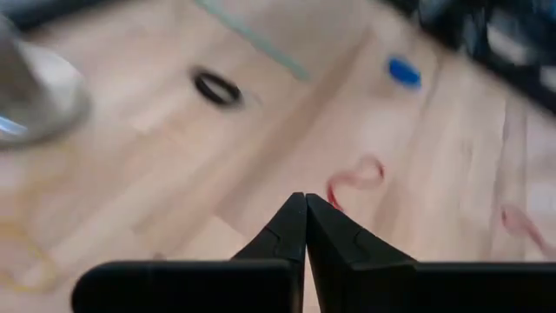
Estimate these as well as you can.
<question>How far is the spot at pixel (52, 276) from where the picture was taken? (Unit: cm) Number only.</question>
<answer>19.0</answer>
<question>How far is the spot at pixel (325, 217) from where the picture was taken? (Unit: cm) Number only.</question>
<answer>8.2</answer>
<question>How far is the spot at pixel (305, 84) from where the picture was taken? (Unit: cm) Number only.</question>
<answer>36.0</answer>
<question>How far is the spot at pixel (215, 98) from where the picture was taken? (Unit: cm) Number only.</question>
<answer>29.9</answer>
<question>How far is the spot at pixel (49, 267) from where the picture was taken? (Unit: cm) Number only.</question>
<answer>19.2</answer>
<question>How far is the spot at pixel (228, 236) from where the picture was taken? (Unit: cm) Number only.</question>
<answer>23.9</answer>
